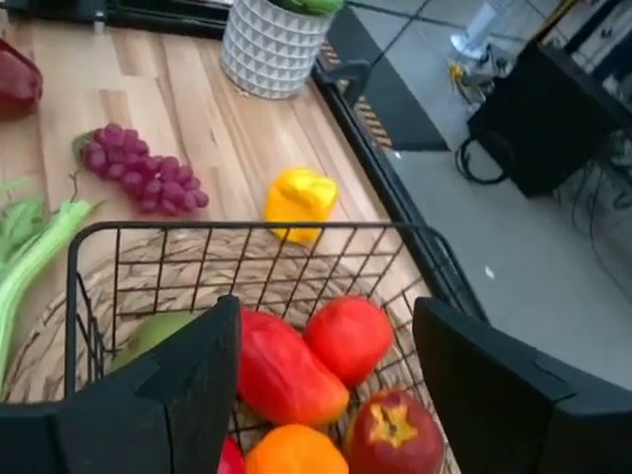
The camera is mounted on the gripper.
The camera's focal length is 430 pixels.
The surface at (531, 173) is less than 130 cm from camera, true? Return JSON.
Answer:
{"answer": false}
What depth would a depth sensor at the camera report for the surface at (414, 120) in cm? Return JSON.
Answer:
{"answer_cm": 241.5}
How do the surface at (98, 349) and the surface at (232, 300) compare, which is closer to the camera? Return JSON.
Answer:
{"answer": "surface at (232, 300)"}
Please estimate how far the surface at (32, 127) lies from the surface at (46, 369). [cm] Return JSON.
Answer:
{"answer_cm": 26.2}
Does the surface at (46, 369) fall at a range of less than 60 cm from the camera? Return JSON.
Answer:
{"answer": true}
In this picture, how far from the camera is the surface at (37, 290) in cm? Return JSON.
Answer:
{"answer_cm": 33.2}
Depth to the surface at (32, 127), please. [cm] Return JSON.
Answer:
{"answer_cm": 42.1}
